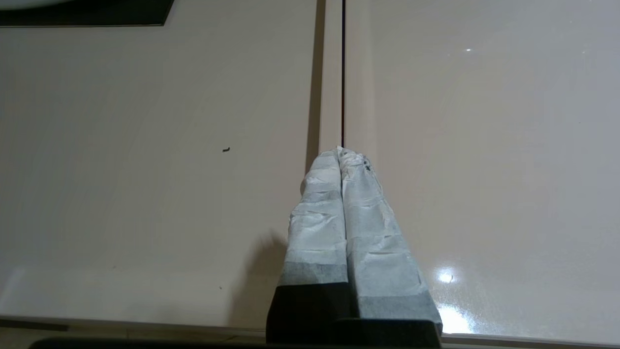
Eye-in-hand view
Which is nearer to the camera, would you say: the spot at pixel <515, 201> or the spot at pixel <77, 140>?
spot at pixel <515, 201>
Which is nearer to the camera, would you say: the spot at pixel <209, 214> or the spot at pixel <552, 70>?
spot at pixel <209, 214>
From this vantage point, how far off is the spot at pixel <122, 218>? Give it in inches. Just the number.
9.0
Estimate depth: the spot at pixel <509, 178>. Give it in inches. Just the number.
8.9
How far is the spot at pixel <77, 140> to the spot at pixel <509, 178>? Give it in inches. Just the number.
13.4
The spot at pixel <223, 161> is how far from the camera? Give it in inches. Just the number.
9.7
